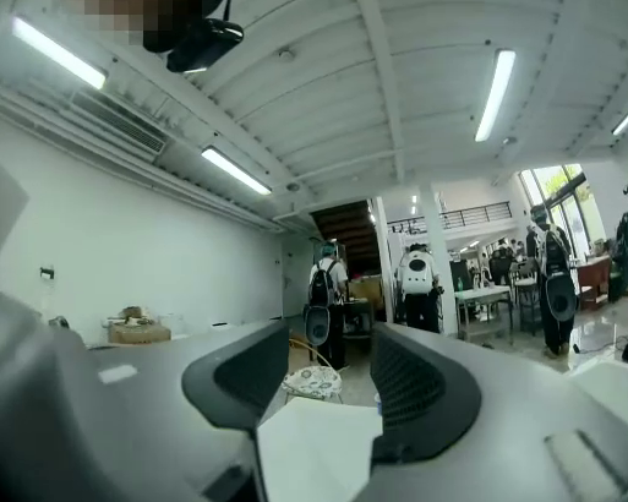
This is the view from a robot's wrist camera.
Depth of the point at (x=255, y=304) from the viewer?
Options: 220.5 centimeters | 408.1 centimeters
408.1 centimeters
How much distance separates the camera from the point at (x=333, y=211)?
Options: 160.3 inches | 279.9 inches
160.3 inches
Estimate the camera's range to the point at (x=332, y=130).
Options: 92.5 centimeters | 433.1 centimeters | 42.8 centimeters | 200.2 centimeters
200.2 centimeters
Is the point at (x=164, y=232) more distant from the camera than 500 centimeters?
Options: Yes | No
No
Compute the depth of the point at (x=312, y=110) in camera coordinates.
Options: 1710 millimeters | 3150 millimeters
1710 millimeters
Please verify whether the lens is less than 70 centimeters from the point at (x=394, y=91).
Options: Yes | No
No
